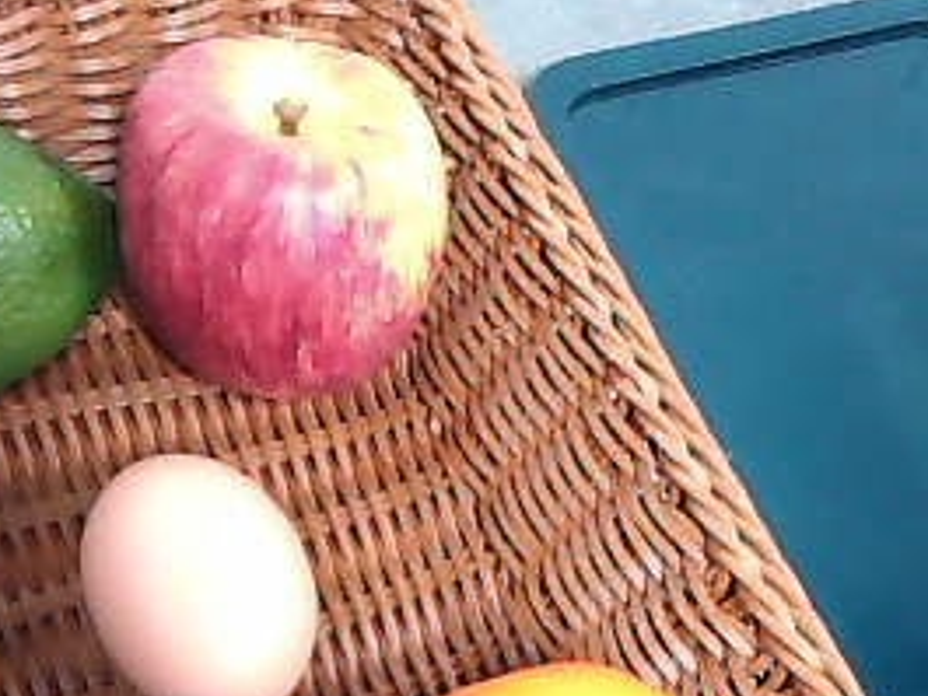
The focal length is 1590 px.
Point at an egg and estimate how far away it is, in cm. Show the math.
Pixel: (201, 596)
Edge pixels: (103, 491), (296, 684)
Apparent span = √((296 - 103)² + (684 - 491)²) = 273 px
True span ≈ 5.4 cm
Distance = focal length · true span / apparent span = 1590 · 5.4 / 273 = 31.5 cm
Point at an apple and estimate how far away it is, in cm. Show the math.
Pixel: (278, 159)
Edge pixels: (283, 40), (283, 396)
Apparent span = 396 - 40 = 356 px
True span ≈ 7.6 cm
Distance = focal length · true span / apparent span = 1590 · 7.6 / 356 = 33.9 cm
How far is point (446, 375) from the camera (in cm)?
37.9
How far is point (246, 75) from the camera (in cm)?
33.2
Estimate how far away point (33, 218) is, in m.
0.330
